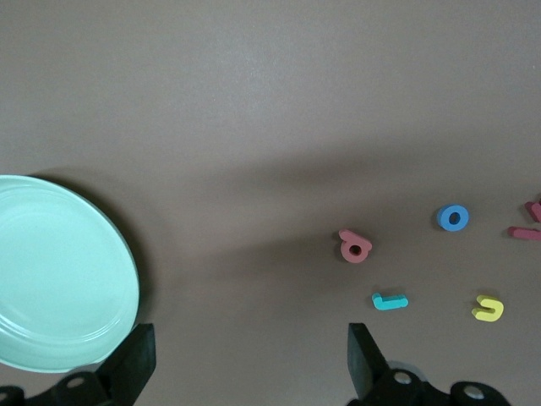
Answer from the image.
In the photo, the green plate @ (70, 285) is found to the left of the gripper.
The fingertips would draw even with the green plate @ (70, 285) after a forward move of 0.151 m.
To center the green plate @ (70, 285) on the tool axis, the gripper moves 0.188 m to the left and 0.028 m down.
